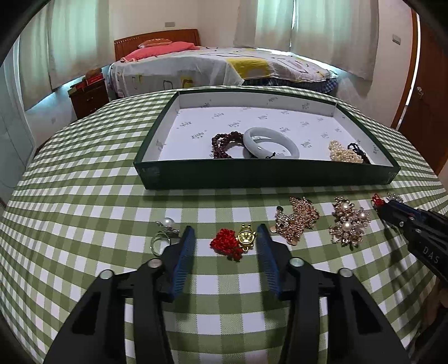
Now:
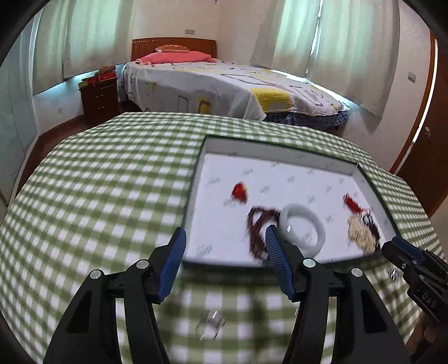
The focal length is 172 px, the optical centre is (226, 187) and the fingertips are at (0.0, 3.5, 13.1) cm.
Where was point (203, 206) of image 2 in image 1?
[173, 141]
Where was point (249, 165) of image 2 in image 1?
[220, 110]
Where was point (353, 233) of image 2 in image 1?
[335, 154]
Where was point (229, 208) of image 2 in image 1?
[197, 138]
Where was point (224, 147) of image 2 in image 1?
[196, 100]
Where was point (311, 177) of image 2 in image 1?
[285, 115]
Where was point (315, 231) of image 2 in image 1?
[288, 149]
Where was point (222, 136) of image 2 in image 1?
[191, 90]
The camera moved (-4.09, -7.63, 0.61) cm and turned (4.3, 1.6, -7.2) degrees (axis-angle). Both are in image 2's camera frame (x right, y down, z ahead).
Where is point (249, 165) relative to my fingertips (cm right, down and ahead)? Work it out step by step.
Same point in image 1: (220, 110)
Lens distortion: too large to triangulate
Depth by eye ≈ 28.2 cm
Right of the camera = (x - centre x) · depth / focal length = (249 - 226) · 28.2 / 172 = 3.8 cm
Down from the camera = (y - centre y) · depth / focal length = (165 - 187) · 28.2 / 172 = -3.6 cm
Offset = (right, down, depth) - fingertips = (3.8, -3.6, 28.2) - (0.0, 3.5, 13.1) = (3.8, -7.1, 15.1) cm
Between the fingers? no
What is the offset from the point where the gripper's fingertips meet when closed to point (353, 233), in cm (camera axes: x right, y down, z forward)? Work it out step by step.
Same point in image 1: (335, 154)
Lens distortion: too large to triangulate
Depth by eye ≈ 19.1 cm
Right of the camera ≈ 18.2 cm
Down from the camera ≈ 6.6 cm
Offset = (right, down, depth) - fingertips = (18.2, 6.6, 19.1) - (0.0, 3.5, 13.1) = (18.2, 3.1, 6.0) cm
Between the fingers? no
